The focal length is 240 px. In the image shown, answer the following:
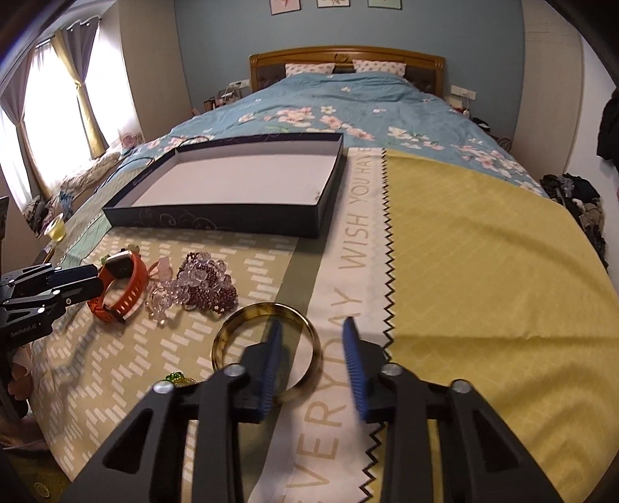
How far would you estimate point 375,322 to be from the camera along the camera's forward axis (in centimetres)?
13.6

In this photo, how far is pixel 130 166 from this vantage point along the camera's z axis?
0.693 m

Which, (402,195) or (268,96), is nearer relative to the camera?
(402,195)

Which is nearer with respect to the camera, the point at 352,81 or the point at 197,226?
the point at 197,226

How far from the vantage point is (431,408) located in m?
0.063

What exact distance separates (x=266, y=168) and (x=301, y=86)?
65.77 inches

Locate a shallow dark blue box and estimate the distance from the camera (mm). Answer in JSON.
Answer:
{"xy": [216, 222], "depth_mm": 199}

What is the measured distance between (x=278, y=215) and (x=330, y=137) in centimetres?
18.5

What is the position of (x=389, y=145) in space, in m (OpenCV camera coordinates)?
(0.206, -0.322, 0.539)

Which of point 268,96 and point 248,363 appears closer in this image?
point 248,363

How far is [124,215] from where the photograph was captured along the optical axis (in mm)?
223

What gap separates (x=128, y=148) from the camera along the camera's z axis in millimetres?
1697

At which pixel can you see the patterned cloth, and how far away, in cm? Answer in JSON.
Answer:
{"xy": [483, 247], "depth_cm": 17.0}

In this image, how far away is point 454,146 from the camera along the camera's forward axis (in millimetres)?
596

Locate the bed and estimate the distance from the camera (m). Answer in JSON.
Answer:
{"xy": [348, 100], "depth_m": 0.982}

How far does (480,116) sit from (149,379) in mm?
2678

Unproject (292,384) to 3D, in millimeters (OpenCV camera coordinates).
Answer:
(-10, 62, 116)

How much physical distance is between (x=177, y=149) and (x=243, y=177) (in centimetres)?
19.8

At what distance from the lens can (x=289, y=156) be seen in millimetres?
306

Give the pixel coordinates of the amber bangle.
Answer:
(315,350)

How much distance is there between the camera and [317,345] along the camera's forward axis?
0.127 metres
